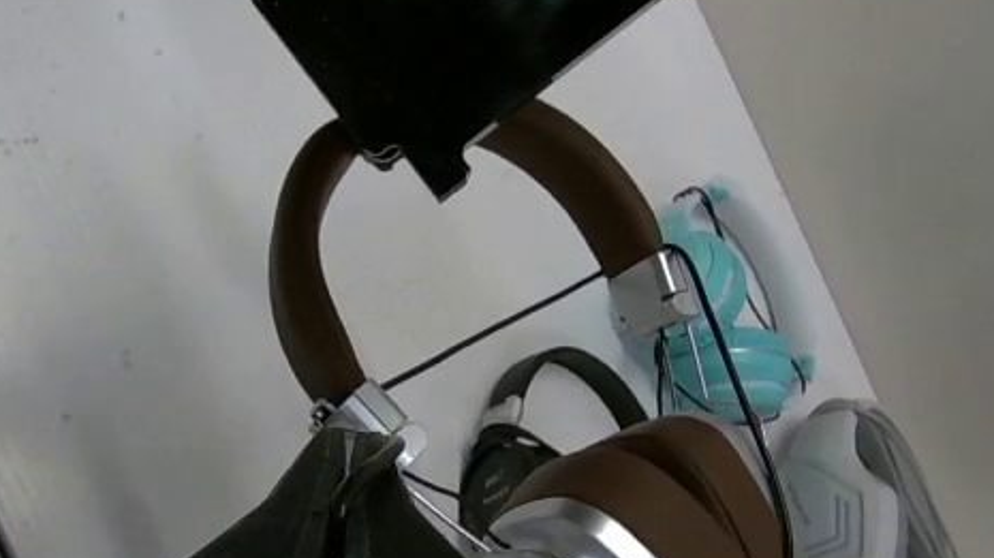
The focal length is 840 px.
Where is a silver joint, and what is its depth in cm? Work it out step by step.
Location: (650, 293)
Opposite edges: (615, 308), (689, 280)
Span in pixels = sqrt((689 - 615)**2 + (308 - 280)**2) = 79 px
True span ~ 2.8 cm
Distance from the camera = focal length * true span / span in pixels = 840 * 2.8 / 79 = 29.8 cm
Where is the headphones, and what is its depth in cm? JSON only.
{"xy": [774, 351], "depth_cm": 56.7}
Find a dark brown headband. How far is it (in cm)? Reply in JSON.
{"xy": [541, 142], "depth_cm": 29.7}
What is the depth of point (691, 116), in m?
0.706
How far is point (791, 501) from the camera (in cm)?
59.0
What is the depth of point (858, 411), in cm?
63.0
